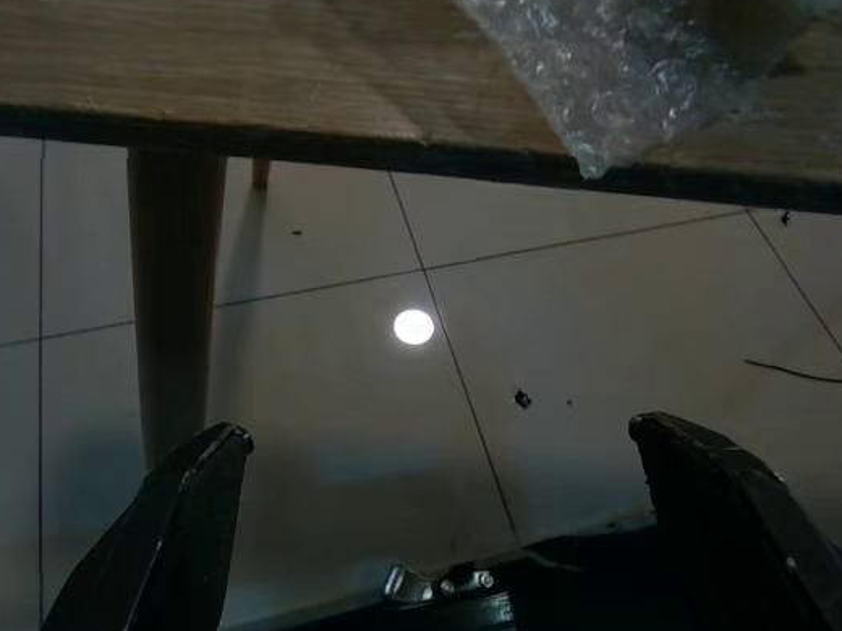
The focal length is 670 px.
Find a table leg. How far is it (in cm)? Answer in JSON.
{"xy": [175, 186], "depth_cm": 29.0}
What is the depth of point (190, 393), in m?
0.437
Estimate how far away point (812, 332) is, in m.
1.042
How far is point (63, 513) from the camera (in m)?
0.846
